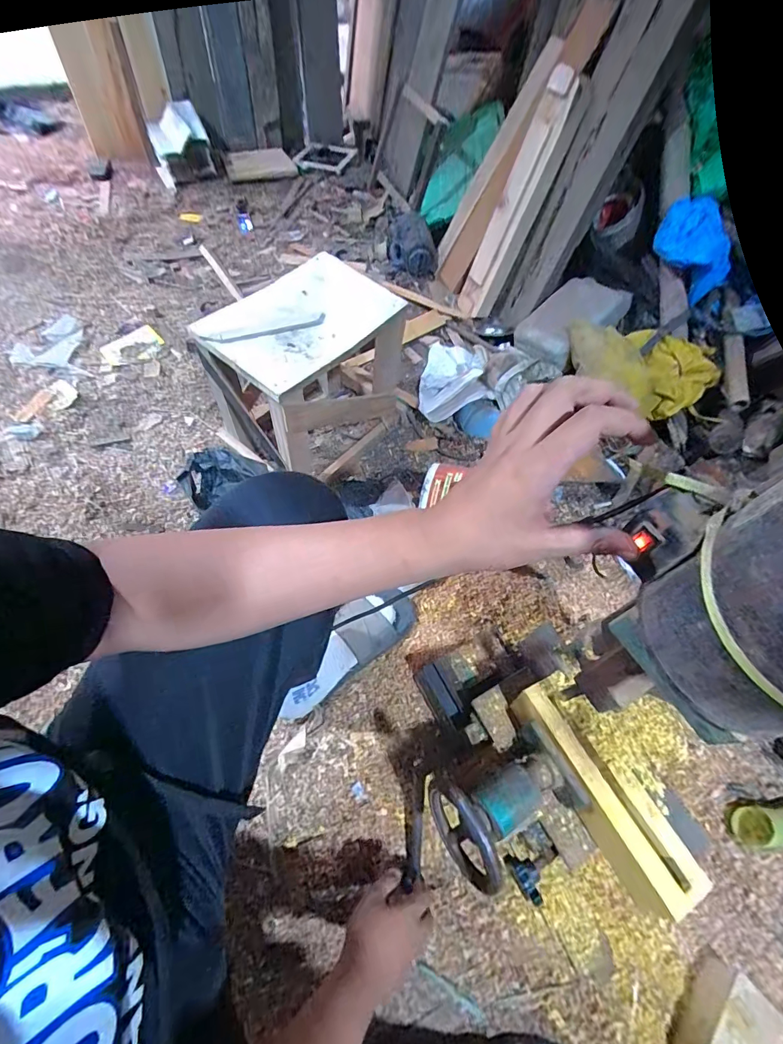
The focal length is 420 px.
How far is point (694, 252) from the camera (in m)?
0.96
